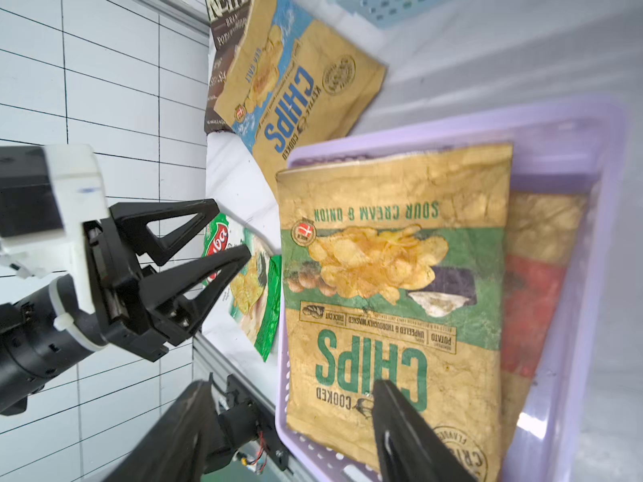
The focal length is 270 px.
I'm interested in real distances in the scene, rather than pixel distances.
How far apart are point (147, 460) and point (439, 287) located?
0.202 metres

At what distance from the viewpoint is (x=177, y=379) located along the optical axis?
0.707 m

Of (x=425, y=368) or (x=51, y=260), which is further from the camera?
(x=425, y=368)

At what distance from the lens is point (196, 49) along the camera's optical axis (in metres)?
0.638

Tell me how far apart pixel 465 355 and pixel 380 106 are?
0.258 metres

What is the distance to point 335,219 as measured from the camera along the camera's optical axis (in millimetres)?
250

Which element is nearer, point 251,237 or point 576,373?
point 576,373

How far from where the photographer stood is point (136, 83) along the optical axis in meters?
0.553

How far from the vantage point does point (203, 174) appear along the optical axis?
27.27 inches

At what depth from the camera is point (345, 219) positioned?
0.245m

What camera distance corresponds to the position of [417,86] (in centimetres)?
30.0

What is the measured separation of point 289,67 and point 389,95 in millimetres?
176

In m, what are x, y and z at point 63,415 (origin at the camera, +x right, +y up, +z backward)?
(-0.559, -0.354, -0.519)

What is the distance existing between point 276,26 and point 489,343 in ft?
1.578

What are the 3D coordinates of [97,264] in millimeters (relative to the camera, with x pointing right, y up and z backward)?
(-139, -13, -152)

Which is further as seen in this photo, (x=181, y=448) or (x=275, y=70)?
(x=275, y=70)

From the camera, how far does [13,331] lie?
6.05 inches
